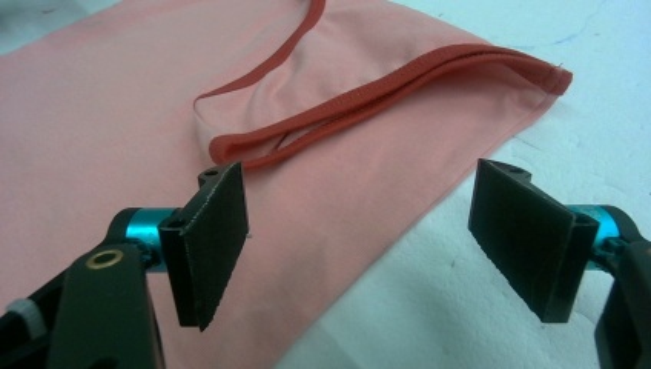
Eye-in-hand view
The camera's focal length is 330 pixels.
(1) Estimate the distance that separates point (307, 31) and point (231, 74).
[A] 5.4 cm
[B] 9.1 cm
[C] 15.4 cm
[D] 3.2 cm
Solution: A
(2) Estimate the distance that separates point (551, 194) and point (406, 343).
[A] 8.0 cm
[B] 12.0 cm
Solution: A
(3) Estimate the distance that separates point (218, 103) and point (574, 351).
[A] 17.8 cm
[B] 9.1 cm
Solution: A
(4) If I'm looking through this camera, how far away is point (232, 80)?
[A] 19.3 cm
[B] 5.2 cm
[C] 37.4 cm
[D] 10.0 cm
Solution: A
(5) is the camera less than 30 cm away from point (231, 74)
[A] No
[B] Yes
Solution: B
